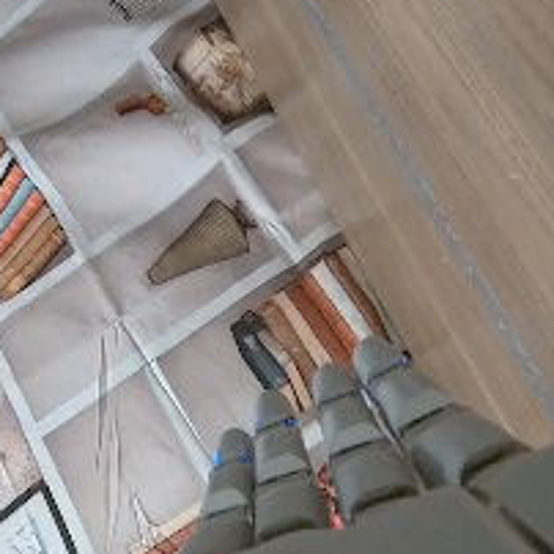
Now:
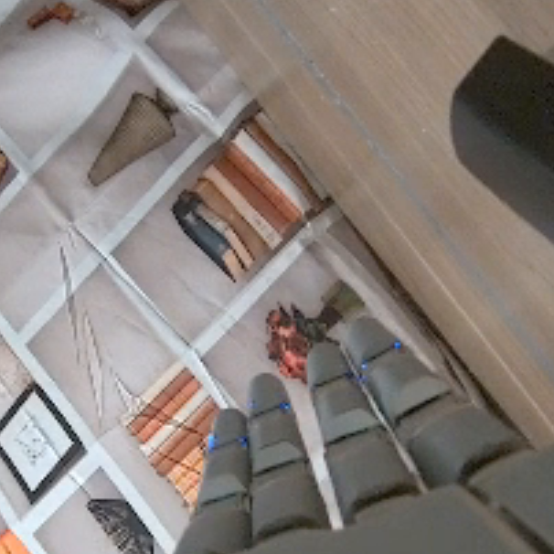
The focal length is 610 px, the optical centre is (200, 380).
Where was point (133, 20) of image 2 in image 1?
[225, 127]
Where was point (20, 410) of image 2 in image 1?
[21, 508]
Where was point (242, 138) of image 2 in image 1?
[321, 270]
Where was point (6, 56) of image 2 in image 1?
[88, 134]
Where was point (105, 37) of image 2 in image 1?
[193, 137]
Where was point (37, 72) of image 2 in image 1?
[115, 157]
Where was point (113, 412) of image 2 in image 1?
[125, 538]
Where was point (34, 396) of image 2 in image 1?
[39, 496]
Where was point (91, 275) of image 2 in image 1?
[130, 378]
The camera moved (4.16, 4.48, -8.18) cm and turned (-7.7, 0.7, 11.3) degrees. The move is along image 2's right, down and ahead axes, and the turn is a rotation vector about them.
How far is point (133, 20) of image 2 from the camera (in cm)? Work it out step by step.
Match in image 1: (225, 127)
Lens distortion: small, but non-square pixels can throw off triangulation
Estimated depth ~ 76.6 cm
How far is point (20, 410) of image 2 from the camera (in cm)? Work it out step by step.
Match in image 1: (21, 508)
Lens distortion: small, but non-square pixels can throw off triangulation
Estimated depth ~ 78.5 cm
